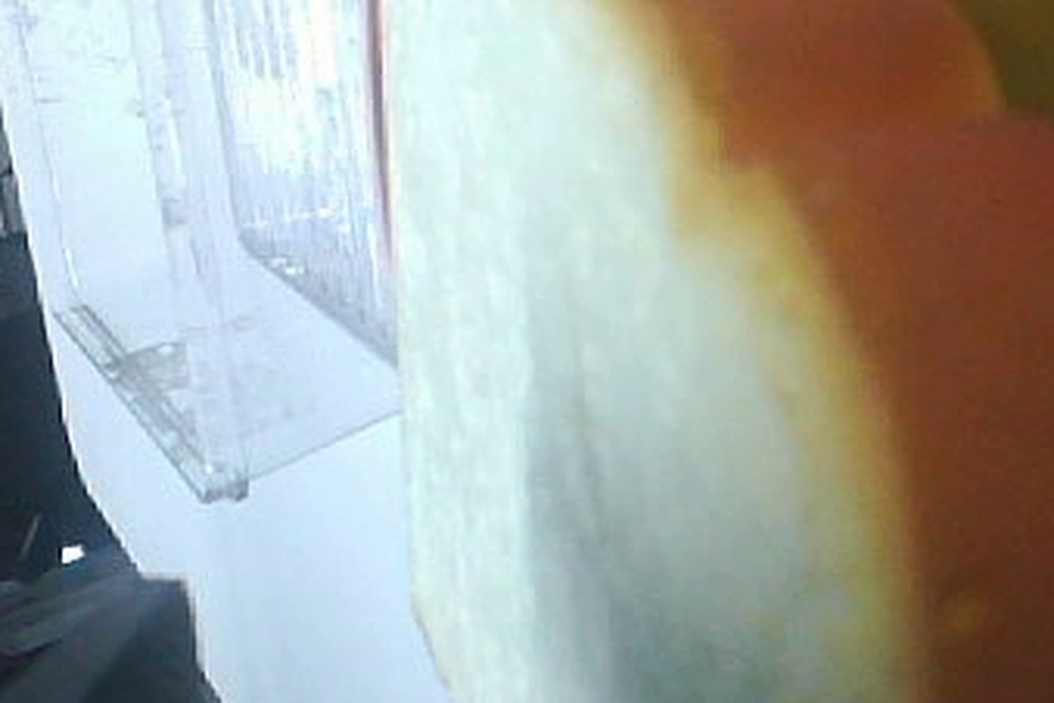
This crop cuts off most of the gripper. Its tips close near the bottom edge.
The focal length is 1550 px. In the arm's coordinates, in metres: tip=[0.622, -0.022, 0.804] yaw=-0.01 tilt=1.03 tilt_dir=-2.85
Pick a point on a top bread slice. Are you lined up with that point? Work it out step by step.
Top bread slice: at (785, 514)
Spot straight below the gripper: (542, 667)
Error right in the image ≈ 0.032 m
Error up in the image ≈ 0.046 m
Image right, in the arm's axes = (cos(yaw), sin(yaw)) = (cos(-0.01), sin(-0.01)) = (1.000, -0.010)
Image up, in the arm's axes = (-sin(yaw), cos(yaw)) = (0.010, 1.000)
Move = error right * image right + error up * image up = 0.032 * (1.000, -0.010) + 0.046 * (0.010, 1.000) = (0.032, 0.046) m
New position = tip + move = (0.622, -0.022) + (0.032, 0.046) = (0.654, 0.024) m
Length of the move = sqrt(0.032^2 + 0.046^2) = 0.056 m
Lined up (within 0.02 m)? 0.056 >= 0.02, so no
